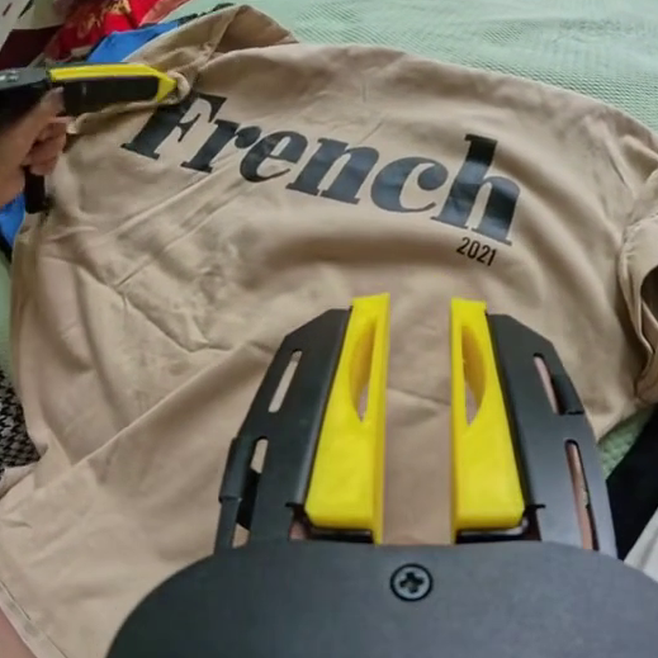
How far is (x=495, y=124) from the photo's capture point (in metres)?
0.271

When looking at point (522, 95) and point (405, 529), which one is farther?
point (522, 95)

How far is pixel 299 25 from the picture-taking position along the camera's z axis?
1.401ft

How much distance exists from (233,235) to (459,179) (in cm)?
19.9

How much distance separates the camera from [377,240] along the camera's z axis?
267 millimetres

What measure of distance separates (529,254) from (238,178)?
0.272 meters

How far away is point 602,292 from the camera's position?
0.194 m

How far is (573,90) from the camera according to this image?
276 millimetres

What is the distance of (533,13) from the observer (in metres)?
0.358

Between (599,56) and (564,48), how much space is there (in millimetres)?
51

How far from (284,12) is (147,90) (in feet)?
1.011

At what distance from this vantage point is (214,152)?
345mm

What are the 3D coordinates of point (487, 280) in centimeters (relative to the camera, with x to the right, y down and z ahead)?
(11.2, -3.5, 23.4)

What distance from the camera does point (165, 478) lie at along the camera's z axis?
25.5 cm

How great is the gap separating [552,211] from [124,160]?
1.415 feet

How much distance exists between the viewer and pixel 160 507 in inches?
9.88

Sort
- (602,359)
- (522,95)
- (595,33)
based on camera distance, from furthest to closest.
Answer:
1. (595,33)
2. (522,95)
3. (602,359)

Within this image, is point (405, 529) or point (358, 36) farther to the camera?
point (358, 36)

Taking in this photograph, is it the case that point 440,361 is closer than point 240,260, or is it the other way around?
point 440,361

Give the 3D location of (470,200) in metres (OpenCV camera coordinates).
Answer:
(0.111, -0.104, 0.258)

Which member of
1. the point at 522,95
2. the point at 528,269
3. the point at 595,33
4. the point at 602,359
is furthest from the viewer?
the point at 595,33

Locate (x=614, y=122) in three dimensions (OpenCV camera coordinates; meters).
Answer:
(0.267, -0.207, 0.234)

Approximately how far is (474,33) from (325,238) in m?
0.377
